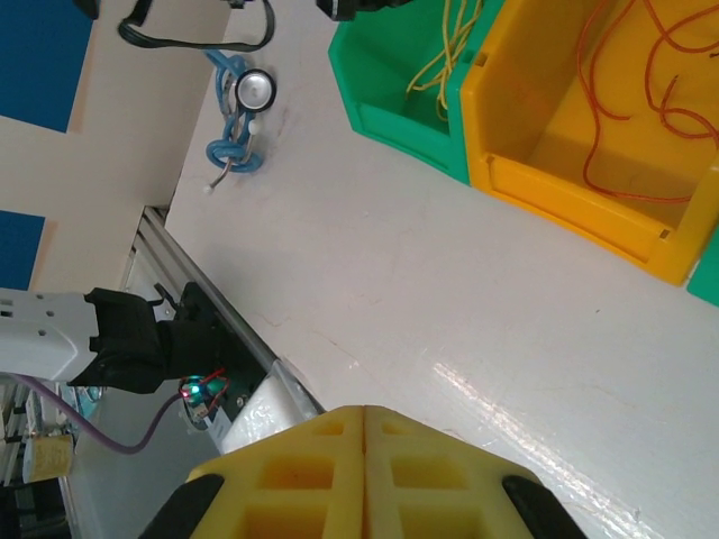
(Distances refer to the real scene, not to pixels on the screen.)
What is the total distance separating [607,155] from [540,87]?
52 mm

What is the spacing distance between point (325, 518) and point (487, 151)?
8.71 inches

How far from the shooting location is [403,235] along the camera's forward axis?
13.25 inches

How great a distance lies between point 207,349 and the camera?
463 mm

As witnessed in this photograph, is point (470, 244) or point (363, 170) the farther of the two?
point (363, 170)

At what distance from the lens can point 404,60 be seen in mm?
327

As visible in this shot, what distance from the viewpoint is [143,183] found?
66.7 centimetres

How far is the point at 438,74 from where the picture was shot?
32.0cm

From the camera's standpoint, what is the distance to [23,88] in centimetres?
52.6

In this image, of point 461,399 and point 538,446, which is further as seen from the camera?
point 461,399

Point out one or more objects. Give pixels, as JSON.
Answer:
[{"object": "blue cord", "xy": [234, 139]}]

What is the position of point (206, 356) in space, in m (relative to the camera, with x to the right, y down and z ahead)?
(-0.159, 0.091, 0.462)

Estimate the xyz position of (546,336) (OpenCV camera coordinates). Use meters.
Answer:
(0.111, 0.039, 0.257)

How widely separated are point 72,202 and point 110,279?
5.59 inches

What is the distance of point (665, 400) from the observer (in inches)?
8.44

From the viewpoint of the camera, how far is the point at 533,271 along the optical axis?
0.873ft

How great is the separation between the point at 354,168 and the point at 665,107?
0.23 metres

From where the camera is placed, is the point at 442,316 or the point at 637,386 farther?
the point at 442,316
